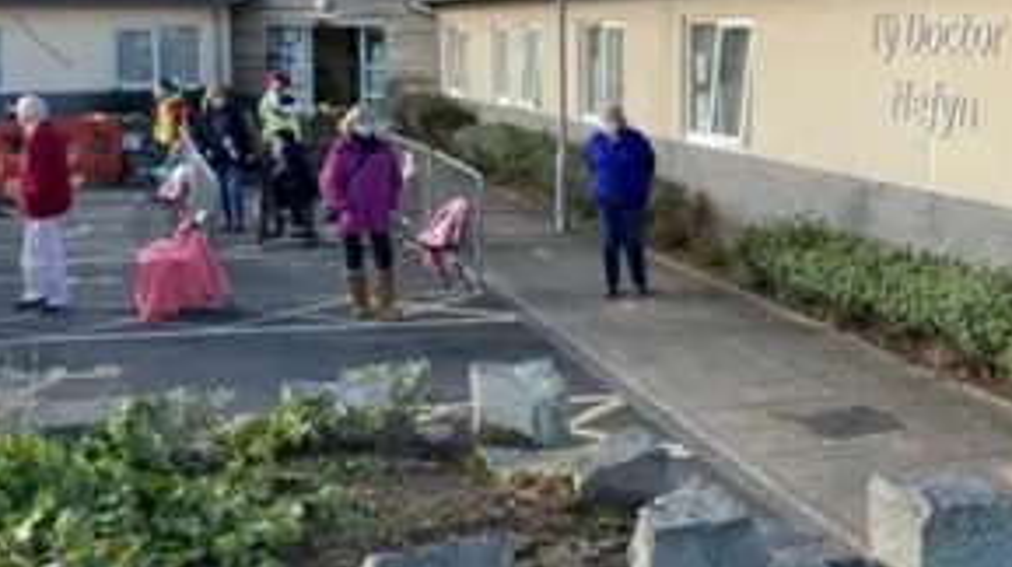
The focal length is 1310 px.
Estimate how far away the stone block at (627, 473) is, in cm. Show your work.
Opposite edges: (573, 469), (670, 469)
True span ~ 28.6 cm
Apparent span = 670 - 573 = 97 px
Depth = focal length * true span / apparent span = 1310 * 28.6 / 97 = 386.2 cm
